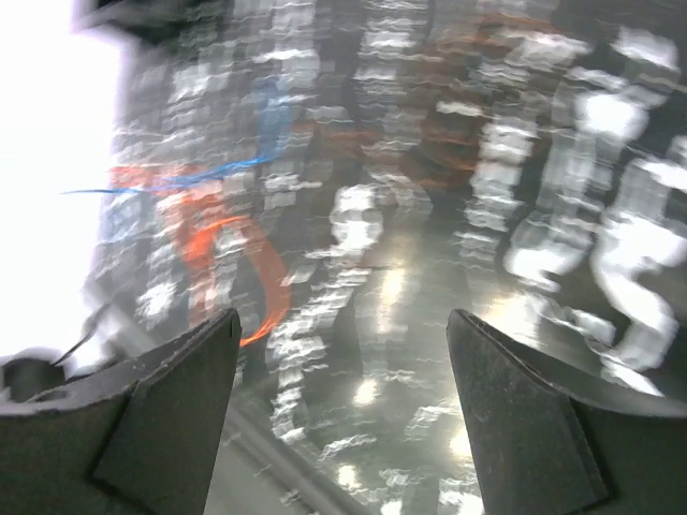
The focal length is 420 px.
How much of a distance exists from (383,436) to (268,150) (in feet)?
0.855

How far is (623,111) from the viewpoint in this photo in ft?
0.637

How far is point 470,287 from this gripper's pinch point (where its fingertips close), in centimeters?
11.8

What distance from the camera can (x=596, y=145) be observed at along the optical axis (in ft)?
0.660

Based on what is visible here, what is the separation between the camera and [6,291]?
2.166 ft

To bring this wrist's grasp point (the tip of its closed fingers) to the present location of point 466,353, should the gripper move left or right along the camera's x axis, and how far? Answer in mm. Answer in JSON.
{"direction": "right", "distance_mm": 37}

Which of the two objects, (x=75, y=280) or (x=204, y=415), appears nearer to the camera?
(x=204, y=415)

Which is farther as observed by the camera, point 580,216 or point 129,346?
point 129,346

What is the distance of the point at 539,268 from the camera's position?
0.216 m

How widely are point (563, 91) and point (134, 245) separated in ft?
1.854

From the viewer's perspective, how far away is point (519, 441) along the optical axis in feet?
0.289

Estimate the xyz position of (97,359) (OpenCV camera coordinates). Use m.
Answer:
(-0.300, 0.117, 0.498)

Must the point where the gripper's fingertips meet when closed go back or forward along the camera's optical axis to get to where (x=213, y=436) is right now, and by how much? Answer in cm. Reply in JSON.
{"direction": "back", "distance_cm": 3.1}

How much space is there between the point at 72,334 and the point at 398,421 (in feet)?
2.313

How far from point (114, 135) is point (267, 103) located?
43.5cm

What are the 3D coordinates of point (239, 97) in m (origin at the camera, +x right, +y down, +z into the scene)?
(-0.110, -0.168, 0.426)

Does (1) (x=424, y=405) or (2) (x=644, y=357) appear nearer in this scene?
(2) (x=644, y=357)

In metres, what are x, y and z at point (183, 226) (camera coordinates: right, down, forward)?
(-0.194, -0.041, 0.494)

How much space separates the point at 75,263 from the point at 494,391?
0.795 metres

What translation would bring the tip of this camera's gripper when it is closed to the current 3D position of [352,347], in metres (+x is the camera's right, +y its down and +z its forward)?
(0.005, 0.041, 0.152)

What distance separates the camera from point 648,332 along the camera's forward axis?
183mm

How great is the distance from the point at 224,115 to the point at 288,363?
27.0cm

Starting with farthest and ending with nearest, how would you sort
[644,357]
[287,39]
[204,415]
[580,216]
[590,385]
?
1. [287,39]
2. [580,216]
3. [644,357]
4. [204,415]
5. [590,385]

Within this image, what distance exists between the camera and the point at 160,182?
54.5cm

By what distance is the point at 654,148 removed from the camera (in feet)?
0.607

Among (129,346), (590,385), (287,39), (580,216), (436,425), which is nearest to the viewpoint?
(590,385)

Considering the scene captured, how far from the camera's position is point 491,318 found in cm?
23.2
